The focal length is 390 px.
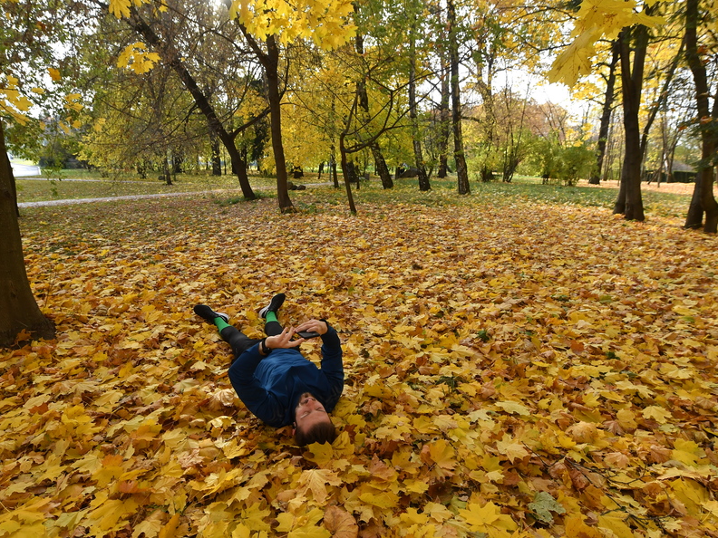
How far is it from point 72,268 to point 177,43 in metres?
5.74

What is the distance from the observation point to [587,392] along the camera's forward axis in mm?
2971

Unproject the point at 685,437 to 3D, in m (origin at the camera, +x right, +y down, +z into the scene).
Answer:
(1.95, 1.02, 2.52)

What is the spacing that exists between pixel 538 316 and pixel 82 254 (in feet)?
22.4

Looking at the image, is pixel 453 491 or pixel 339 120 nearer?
pixel 453 491

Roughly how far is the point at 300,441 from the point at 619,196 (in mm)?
11886

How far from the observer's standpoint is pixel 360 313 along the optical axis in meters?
4.36

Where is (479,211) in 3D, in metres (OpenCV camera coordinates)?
(3.33, -1.62, 11.34)

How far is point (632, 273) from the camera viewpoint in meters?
5.65

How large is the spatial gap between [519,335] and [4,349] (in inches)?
178

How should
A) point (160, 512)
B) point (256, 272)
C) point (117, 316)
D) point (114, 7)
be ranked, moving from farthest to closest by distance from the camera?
point (256, 272)
point (117, 316)
point (114, 7)
point (160, 512)

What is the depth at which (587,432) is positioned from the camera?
2521mm

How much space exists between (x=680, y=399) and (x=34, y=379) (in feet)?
15.1

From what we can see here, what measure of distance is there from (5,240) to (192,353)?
5.77ft

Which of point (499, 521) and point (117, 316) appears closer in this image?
point (499, 521)

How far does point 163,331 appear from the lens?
12.2 ft

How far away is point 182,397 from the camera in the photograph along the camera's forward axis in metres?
2.73

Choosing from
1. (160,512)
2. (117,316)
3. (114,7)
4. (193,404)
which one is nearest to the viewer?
(160,512)

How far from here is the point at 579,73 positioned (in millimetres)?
2007

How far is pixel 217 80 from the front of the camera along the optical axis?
10.4 metres

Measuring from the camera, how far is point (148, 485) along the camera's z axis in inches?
76.1

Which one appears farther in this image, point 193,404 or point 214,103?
point 214,103

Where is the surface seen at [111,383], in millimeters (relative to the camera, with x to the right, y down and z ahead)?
(-1873, 867, 2837)
